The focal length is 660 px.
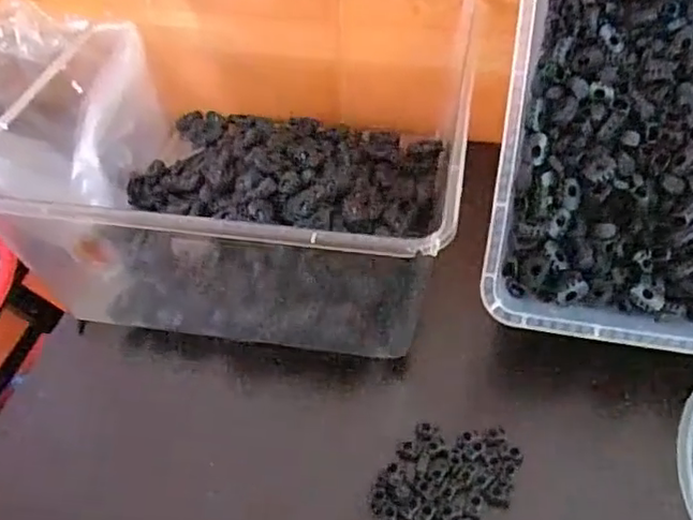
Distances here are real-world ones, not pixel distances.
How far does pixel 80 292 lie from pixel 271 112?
26.4 cm

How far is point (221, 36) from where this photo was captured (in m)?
0.624

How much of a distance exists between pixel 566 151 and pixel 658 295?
0.365 ft

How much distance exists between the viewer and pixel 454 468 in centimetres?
40.5

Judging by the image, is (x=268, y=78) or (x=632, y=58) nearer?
(x=632, y=58)

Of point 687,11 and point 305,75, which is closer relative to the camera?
point 687,11

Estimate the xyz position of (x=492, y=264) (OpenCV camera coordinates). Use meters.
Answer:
(0.091, 0.003, 0.409)

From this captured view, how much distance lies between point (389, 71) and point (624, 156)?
0.793 feet

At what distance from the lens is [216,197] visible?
1.692 ft

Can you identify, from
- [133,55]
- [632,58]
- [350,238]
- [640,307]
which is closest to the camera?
[350,238]

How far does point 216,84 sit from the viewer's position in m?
0.652

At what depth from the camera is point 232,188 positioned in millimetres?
522

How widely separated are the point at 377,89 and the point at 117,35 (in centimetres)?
23.5

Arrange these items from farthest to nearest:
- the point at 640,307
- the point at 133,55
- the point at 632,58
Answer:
the point at 133,55, the point at 632,58, the point at 640,307

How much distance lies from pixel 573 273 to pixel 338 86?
0.996 ft

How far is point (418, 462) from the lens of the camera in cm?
40.6

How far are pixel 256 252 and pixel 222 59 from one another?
254mm

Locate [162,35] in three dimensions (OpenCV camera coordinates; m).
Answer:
(-0.170, -0.207, 0.630)

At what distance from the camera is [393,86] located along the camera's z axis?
2.020ft

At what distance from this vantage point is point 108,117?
22.15 inches

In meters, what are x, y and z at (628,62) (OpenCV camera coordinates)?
(0.196, -0.137, 0.462)

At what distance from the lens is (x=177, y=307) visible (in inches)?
18.71

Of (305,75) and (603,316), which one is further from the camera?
(305,75)
